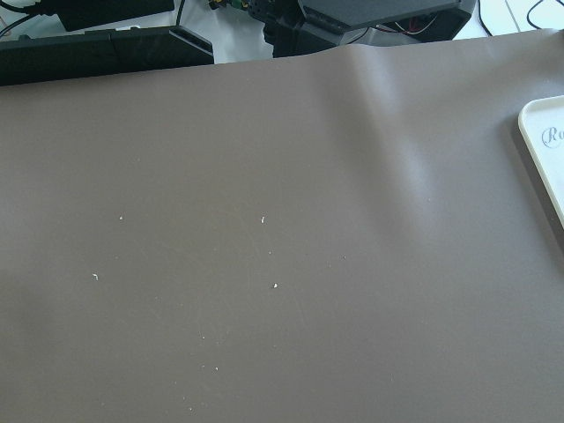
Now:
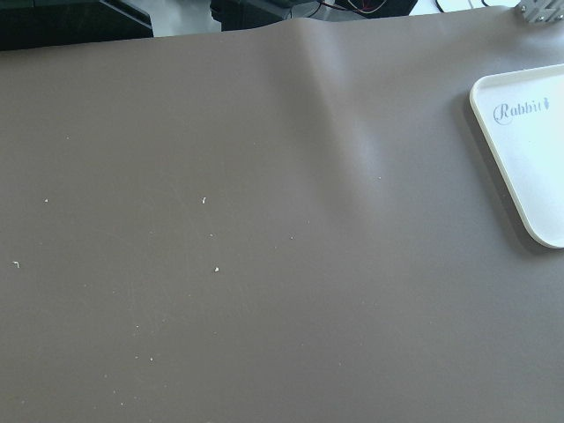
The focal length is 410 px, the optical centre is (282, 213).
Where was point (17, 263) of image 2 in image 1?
[96, 276]
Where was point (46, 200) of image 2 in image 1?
[121, 217]
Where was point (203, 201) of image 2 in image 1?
[262, 220]
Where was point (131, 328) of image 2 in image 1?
[198, 339]
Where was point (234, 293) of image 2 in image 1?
[292, 308]
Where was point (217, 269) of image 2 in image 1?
[275, 285]
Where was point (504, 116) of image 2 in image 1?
[552, 140]
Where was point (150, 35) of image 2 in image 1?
[211, 62]
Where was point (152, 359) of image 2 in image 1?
[216, 368]
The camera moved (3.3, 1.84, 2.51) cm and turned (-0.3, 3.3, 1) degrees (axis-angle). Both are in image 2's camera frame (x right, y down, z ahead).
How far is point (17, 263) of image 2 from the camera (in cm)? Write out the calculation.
Match in image 1: (96, 276)
Lens distortion: small
With the camera's turn undone = (96, 276) rotated by (0.3, -3.3, -1) degrees = (68, 279)
Disparity in x = 68 − 17 = 51 px
Pixels from centre = 68 − 282 = -214 px
Depth = (focal length × move right − pixels from centre × move ahead) ÷ disparity = (410 × 3.3 − (-214) × 2.51) ÷ 51 = (1353 − (-537.14)) ÷ 51 = 1890.14 ÷ 51 = 37.1 cm
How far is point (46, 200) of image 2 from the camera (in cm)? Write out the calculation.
Match in image 1: (121, 217)
Lens distortion: small
With the camera's turn undone = (121, 217) rotated by (0.3, -3.3, -1) degrees = (93, 218)
Disparity in x = 93 − 46 = 47 px
Pixels from centre = 93 − 282 = -189 px
Depth = (focal length × move right − pixels from centre × move ahead) ÷ disparity = (410 × 3.3 − (-189) × 2.51) ÷ 47 = (1353 − (-474.39)) ÷ 47 = 1827.39 ÷ 47 = 38.9 cm
